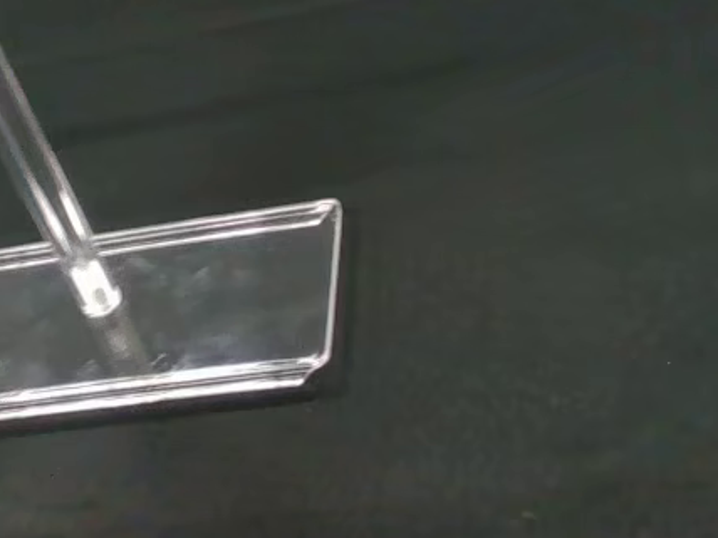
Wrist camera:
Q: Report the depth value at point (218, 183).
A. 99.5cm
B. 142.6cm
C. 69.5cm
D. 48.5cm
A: D
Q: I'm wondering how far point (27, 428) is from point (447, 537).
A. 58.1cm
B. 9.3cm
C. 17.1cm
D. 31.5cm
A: C
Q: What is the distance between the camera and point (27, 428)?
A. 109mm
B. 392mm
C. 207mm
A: B
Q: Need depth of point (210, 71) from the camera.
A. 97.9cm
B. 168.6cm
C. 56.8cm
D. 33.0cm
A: C
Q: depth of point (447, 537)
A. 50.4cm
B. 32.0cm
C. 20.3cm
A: B
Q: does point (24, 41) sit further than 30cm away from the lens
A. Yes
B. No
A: A
